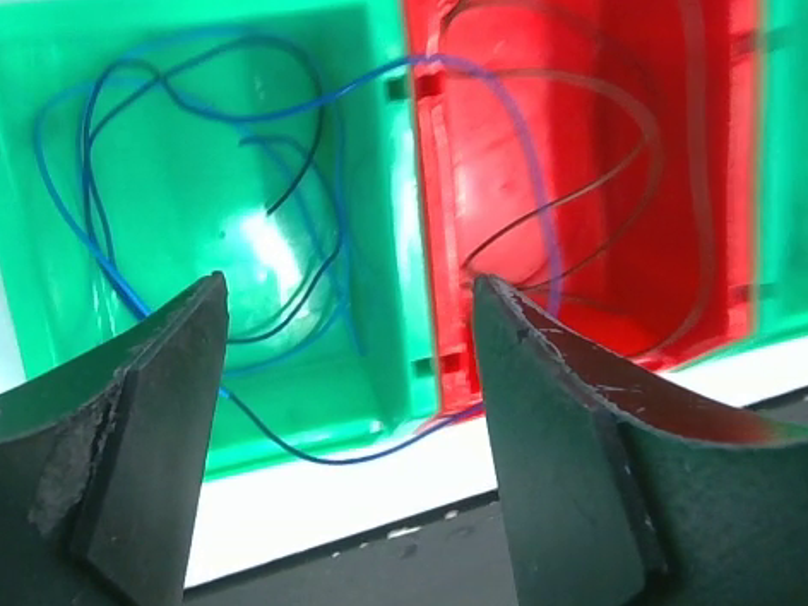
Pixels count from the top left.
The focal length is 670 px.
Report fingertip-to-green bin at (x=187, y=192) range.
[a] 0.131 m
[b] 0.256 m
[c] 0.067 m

a

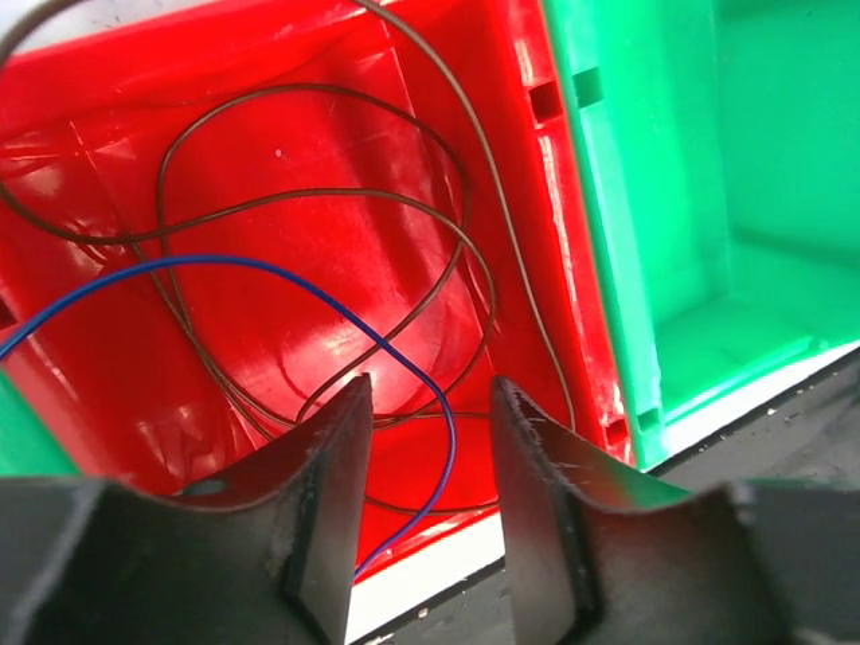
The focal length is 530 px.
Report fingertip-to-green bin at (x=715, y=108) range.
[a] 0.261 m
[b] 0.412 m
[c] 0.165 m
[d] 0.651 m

c

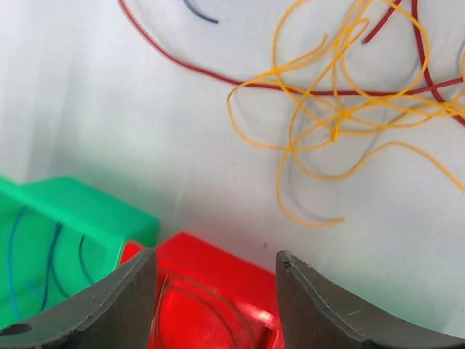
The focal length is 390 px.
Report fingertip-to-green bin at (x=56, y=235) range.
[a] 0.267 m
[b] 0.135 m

a

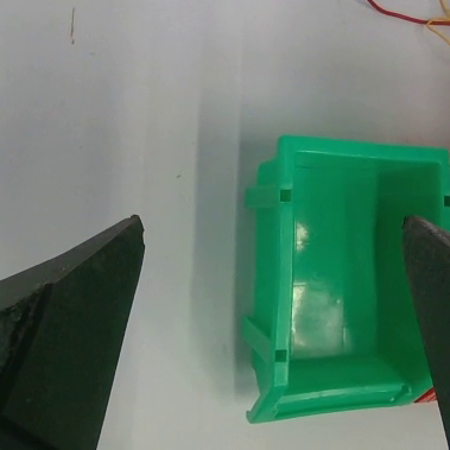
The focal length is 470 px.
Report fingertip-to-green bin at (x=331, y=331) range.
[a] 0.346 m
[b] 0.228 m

b

